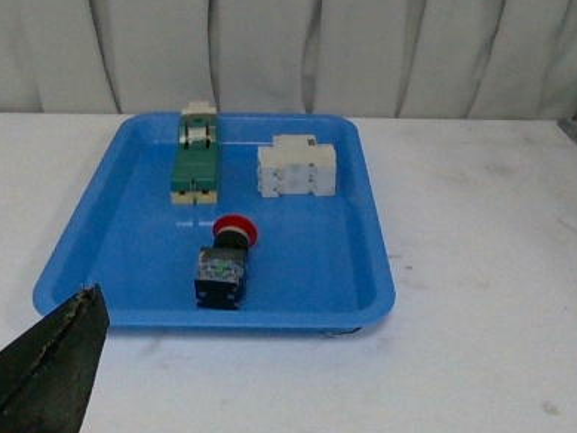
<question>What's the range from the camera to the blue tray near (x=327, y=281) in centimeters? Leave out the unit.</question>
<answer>50.3</answer>
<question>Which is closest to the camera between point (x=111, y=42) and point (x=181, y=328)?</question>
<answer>point (x=181, y=328)</answer>
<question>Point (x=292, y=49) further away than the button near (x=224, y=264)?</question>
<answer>Yes.</answer>
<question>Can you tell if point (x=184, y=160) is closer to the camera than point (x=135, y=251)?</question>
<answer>No.</answer>
